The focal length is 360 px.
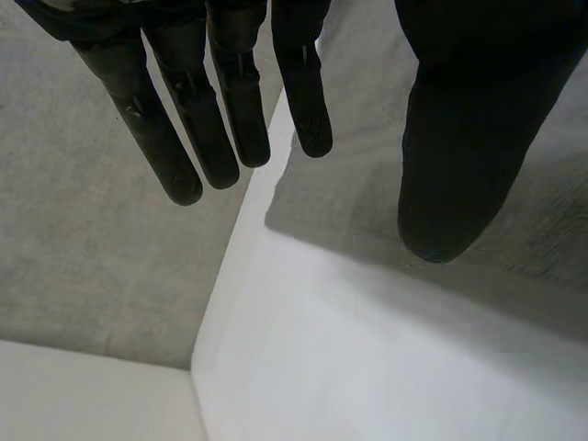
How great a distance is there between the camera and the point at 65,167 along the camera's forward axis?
536 mm

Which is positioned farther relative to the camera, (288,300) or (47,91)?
(47,91)

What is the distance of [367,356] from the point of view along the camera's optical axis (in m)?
0.22

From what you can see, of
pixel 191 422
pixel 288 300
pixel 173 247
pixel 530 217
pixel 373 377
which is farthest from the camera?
pixel 173 247

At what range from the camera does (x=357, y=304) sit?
240mm

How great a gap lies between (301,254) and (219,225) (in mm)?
320

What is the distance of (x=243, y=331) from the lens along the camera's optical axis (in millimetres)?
426

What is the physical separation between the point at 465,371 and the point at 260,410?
0.744ft

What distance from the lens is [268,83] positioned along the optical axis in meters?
0.65

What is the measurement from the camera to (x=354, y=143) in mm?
316

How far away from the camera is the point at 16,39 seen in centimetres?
50.2

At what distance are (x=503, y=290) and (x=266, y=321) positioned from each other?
259mm

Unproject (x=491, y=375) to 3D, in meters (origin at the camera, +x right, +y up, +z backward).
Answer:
(0.080, -0.062, -0.146)

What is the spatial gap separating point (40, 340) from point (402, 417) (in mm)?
576

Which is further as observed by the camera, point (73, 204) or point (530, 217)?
point (73, 204)

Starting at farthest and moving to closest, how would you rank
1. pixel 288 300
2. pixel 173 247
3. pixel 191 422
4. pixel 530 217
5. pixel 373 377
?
pixel 173 247 → pixel 191 422 → pixel 288 300 → pixel 373 377 → pixel 530 217

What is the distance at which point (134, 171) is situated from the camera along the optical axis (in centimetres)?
57.3

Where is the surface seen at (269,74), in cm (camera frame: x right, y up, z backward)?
(-4.5, 26.7, -64.4)

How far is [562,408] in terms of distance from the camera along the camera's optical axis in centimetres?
12.3

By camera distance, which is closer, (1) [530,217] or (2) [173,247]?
(1) [530,217]

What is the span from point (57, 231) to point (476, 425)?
588 millimetres

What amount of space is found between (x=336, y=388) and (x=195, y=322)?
1.463ft

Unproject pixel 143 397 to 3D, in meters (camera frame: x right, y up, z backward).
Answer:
(-0.206, -0.237, -0.487)
